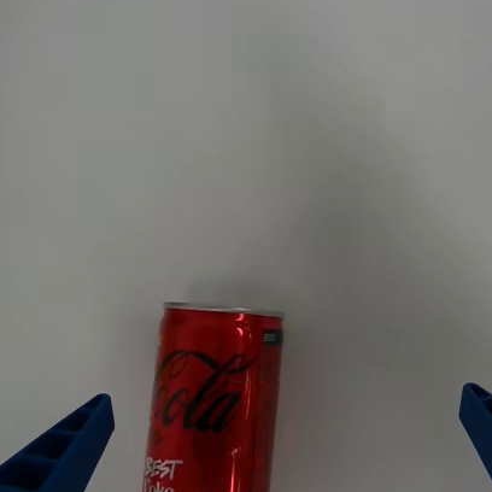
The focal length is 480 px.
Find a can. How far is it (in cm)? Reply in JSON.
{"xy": [208, 464], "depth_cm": 17.7}
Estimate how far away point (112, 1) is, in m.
0.28
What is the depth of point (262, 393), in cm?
19.1
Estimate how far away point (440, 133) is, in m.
0.23
